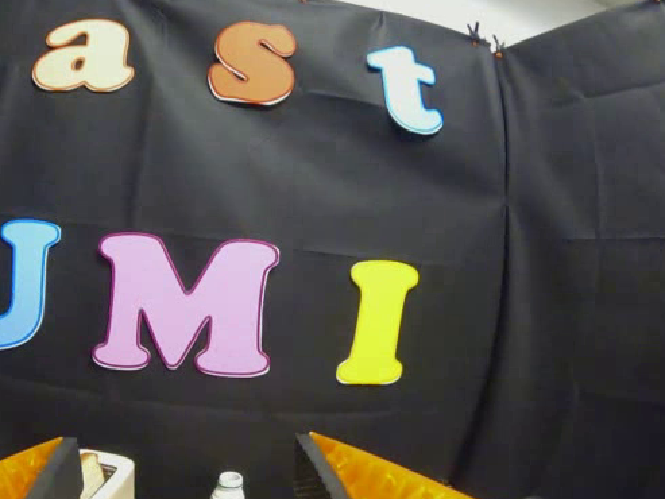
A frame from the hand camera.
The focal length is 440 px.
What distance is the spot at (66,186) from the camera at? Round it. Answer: Close to 0.74m.
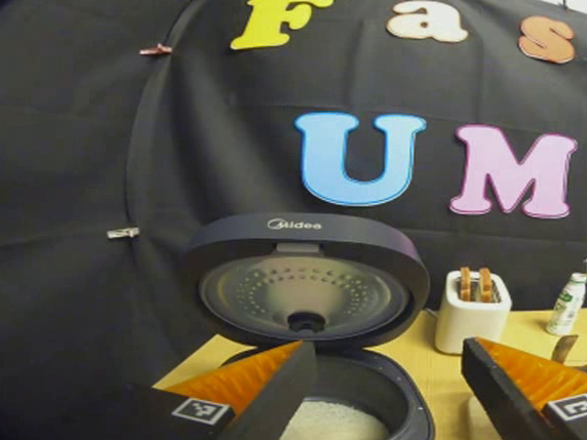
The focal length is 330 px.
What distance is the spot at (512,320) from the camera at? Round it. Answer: Close to 0.69m.
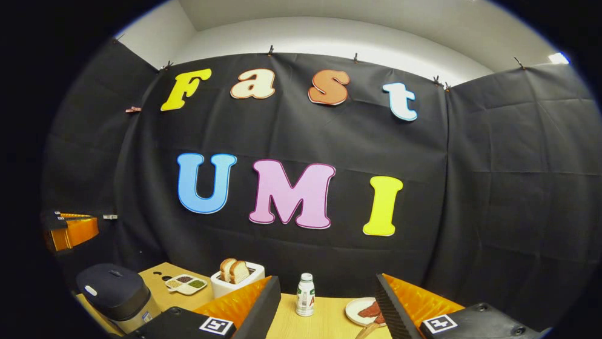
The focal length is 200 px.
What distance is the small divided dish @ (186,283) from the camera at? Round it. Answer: Close to 0.58m.
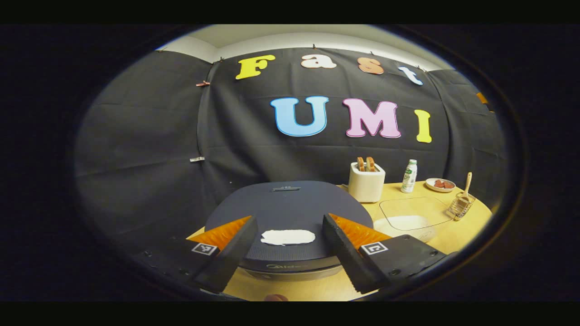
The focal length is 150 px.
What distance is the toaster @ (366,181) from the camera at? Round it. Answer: Close to 0.50m.
